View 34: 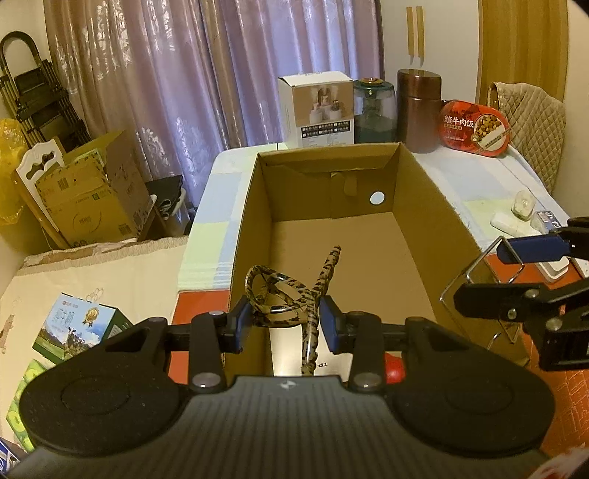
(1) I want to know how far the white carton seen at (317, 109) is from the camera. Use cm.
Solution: 50.2
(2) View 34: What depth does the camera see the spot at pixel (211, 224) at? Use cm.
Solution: 46.8
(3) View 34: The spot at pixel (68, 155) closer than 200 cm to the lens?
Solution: yes
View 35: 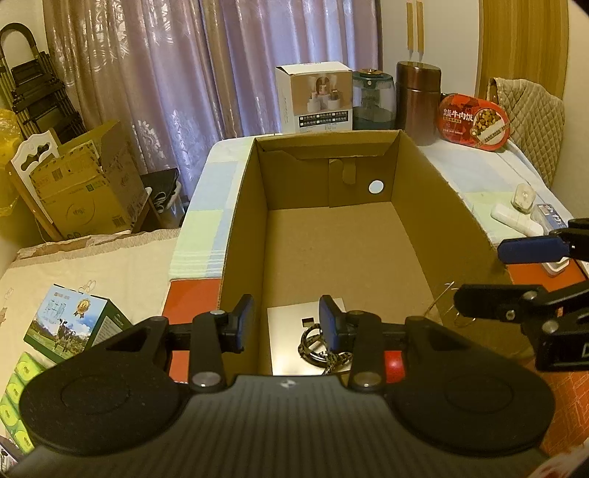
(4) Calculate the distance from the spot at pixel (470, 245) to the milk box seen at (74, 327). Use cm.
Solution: 71.9
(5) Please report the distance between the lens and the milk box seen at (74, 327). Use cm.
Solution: 45.3
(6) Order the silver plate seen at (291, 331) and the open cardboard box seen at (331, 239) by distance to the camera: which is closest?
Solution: silver plate
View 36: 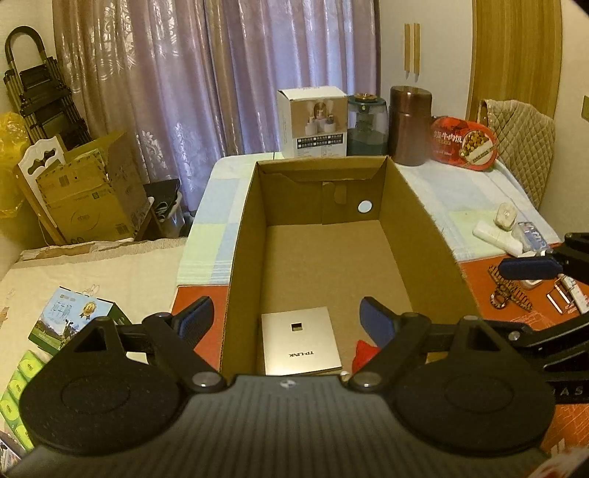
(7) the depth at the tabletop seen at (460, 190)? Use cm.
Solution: 53.8
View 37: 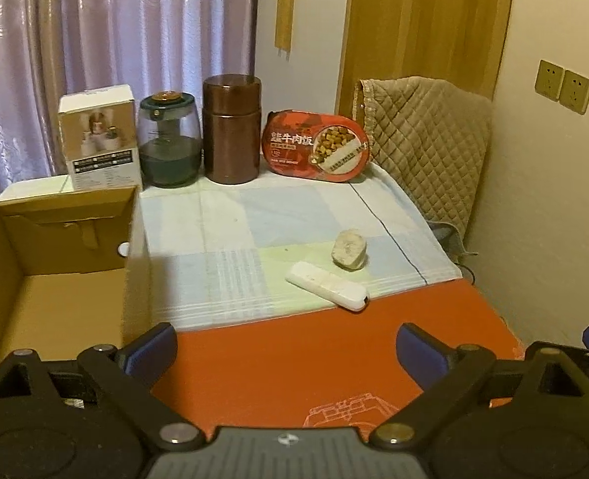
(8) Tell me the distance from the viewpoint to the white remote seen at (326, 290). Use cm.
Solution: 46.4
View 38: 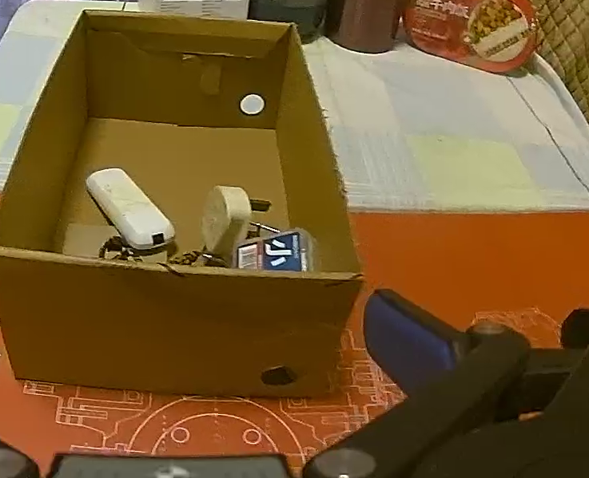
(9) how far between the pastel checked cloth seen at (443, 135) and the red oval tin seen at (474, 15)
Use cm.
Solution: 24.4
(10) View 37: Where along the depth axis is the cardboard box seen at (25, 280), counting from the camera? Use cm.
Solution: 42.4
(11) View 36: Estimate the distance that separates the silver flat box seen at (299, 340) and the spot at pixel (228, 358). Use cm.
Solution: 13.2
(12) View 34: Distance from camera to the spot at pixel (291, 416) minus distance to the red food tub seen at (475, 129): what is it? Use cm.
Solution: -48.5
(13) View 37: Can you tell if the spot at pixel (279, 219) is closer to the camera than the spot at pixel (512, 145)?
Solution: yes
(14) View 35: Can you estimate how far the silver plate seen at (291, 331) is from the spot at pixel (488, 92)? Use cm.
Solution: 81.7
